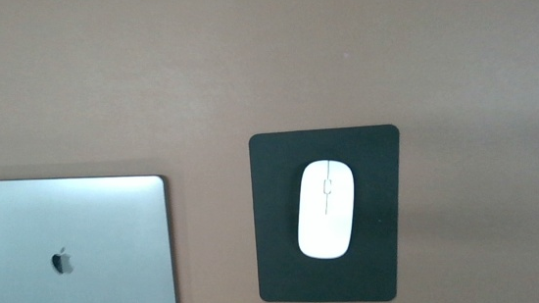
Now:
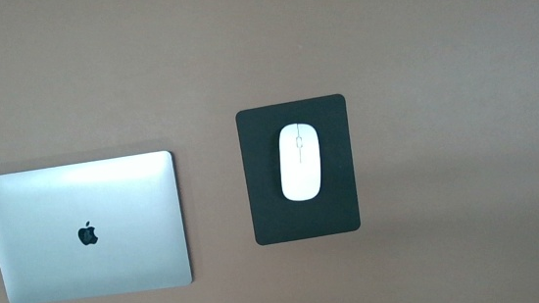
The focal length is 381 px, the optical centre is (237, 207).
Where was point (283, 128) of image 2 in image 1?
[309, 165]
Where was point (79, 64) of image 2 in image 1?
[60, 56]
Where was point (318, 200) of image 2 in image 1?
[343, 261]
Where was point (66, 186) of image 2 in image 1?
[39, 204]
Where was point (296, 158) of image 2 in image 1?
[320, 207]
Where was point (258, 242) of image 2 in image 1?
[262, 298]
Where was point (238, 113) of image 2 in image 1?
[252, 137]
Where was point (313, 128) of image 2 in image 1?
[348, 169]
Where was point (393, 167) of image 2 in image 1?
[452, 229]
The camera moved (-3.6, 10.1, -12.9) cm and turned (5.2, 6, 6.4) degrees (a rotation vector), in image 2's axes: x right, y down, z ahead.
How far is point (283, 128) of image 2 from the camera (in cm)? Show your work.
In image 1: (309, 165)
Lens distortion: small
With the camera's turn undone = (309, 165) rotated by (-5.2, -6, -6.4) degrees = (265, 195)
Shift in y = 195 - 128 = 67 px
Pixels from centre = 195 - 207 = -12 px
Depth = (focal length · move down - pixels from centre · move ahead) / shift = (381 · 10.1 - (-12) · (-12.9)) / 67 = (3848.1 - 154.8) / 67 = 3693.3 / 67 = 55.1 cm
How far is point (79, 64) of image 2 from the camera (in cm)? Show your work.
In image 1: (60, 56)
Lens distortion: small
With the camera's turn undone = (60, 56) rotated by (-5.2, -6, -6.4) degrees = (0, 110)
Shift in x = 0 - 79 = -79 px
Pixels from centre = 0 - 237 = -237 px
Depth = (focal length · move right - pixels from centre · move ahead) / shift = (381 · (-3.6) - (-237) · (-12.9)) / (-79) = (-1371.6 - 3057.3) / (-79) = -4428.9 / (-79) = 56.1 cm
